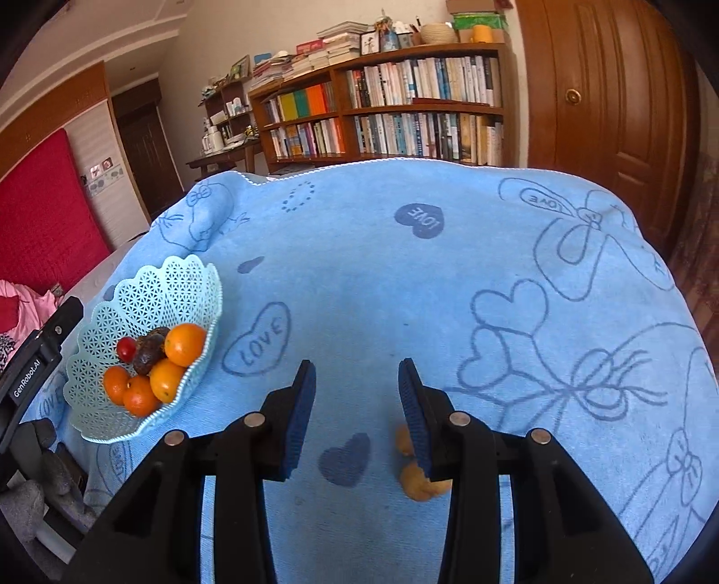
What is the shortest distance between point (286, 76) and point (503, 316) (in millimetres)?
1717

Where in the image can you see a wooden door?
(602, 108)

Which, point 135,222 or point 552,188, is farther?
point 135,222

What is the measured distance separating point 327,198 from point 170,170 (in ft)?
18.19

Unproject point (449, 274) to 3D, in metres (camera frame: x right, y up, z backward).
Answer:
(0.087, 0.020, -0.250)

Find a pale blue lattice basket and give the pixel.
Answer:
[148,292]

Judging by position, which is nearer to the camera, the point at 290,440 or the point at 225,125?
the point at 290,440

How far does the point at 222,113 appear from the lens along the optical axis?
6.578ft

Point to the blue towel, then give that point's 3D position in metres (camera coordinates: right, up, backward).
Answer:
(405, 270), at (0.047, 0.025, -0.266)

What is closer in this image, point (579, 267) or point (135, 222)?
point (579, 267)

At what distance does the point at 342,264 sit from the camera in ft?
0.94

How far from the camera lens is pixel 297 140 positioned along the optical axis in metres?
1.57

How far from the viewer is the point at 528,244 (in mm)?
262

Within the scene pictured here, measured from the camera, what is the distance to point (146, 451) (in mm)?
155

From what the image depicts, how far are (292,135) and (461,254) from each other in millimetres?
1730

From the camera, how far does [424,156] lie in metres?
1.14

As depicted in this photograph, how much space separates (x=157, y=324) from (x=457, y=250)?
0.35 meters

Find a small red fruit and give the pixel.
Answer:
(126, 348)

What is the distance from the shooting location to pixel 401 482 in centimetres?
12.5

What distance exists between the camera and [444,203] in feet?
1.15

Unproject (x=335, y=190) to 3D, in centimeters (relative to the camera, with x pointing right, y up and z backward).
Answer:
(-3.4, 16.6, -41.1)
